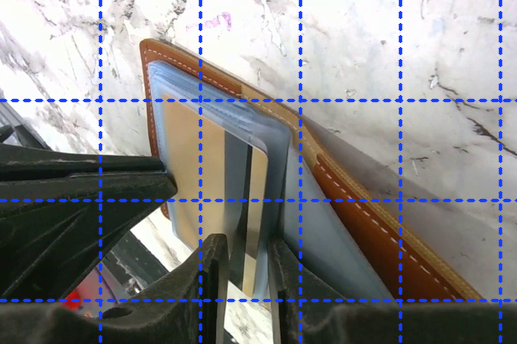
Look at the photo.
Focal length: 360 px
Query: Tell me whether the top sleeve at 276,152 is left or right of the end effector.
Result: Right.
